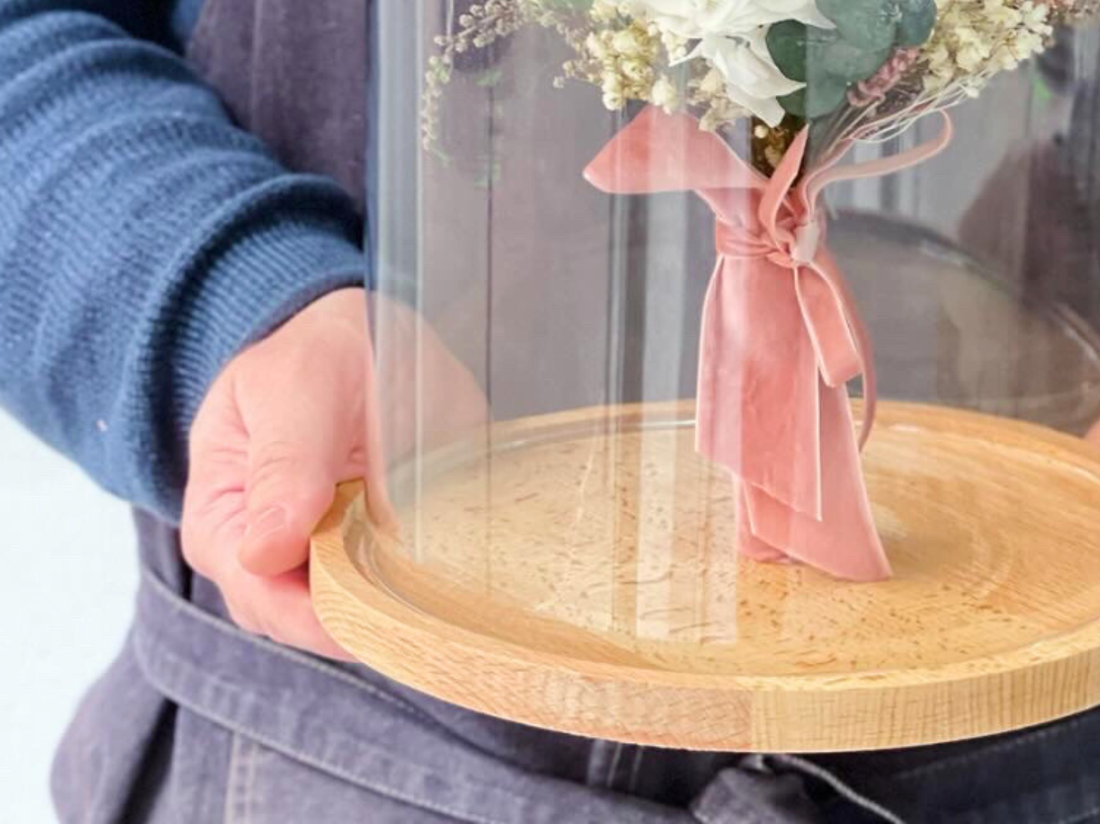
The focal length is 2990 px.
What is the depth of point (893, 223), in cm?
80.8
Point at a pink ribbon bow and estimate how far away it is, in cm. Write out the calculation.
Position in the image: (773, 340)
Opposite edges: (693, 122), (835, 572)
Size in the image = sqrt((835 - 693)^2 + (572 - 122)^2) = 472 px
Actual size: about 11.5 cm
Depth = focal length * actual size / size in the image = 2990 * 11.5 / 472 = 72.8 cm
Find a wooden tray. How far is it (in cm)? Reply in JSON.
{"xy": [760, 642], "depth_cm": 68.1}
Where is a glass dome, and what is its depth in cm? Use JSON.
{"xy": [778, 74], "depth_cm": 69.0}
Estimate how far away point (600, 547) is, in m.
0.72
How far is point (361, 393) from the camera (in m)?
0.79
